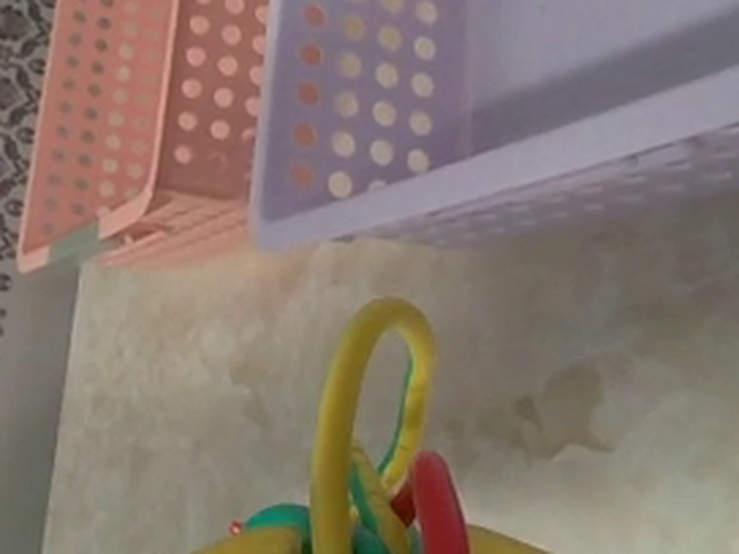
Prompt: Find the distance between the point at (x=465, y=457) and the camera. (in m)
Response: 0.370 m

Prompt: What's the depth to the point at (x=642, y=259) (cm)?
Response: 31.4 cm

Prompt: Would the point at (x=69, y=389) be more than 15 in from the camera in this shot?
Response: yep

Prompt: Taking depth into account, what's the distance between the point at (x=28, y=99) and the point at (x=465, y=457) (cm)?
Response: 60.4 cm

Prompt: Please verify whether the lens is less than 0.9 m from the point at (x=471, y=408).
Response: yep

